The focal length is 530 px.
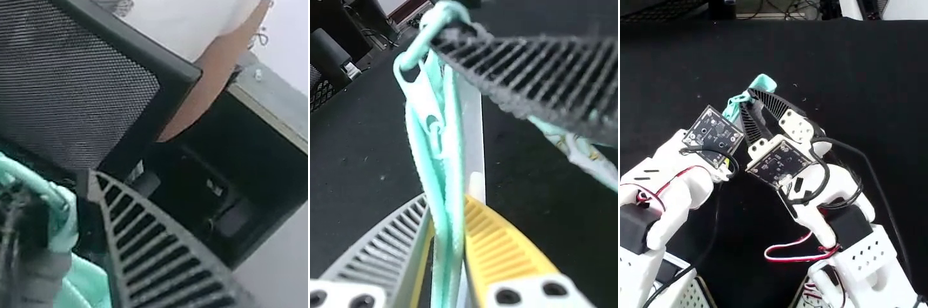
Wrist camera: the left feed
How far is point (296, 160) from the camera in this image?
137.8 cm

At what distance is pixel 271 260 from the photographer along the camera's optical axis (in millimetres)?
1653

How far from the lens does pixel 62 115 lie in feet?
1.980

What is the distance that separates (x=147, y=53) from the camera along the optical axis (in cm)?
52.4

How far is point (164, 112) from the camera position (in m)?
0.563

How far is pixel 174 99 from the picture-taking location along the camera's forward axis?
550 millimetres

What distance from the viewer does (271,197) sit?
1.442 m

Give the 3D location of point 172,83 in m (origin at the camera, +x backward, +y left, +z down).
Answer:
(-0.538, -0.018, -0.071)

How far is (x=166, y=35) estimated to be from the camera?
0.648m

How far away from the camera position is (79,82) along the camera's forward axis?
57.2cm

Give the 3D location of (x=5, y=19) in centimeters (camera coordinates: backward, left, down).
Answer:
(-55.4, 16.0, -14.5)
